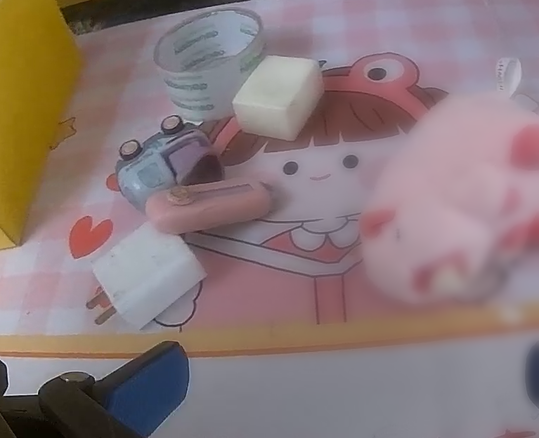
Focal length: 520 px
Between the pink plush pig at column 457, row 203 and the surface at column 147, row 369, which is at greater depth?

pink plush pig at column 457, row 203

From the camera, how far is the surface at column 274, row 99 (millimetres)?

325

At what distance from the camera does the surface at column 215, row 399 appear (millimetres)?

246

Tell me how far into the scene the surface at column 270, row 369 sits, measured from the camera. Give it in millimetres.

249

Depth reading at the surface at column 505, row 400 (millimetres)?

210

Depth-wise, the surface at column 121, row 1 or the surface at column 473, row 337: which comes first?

surface at column 473, row 337

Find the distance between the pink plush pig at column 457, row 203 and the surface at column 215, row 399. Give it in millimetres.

147

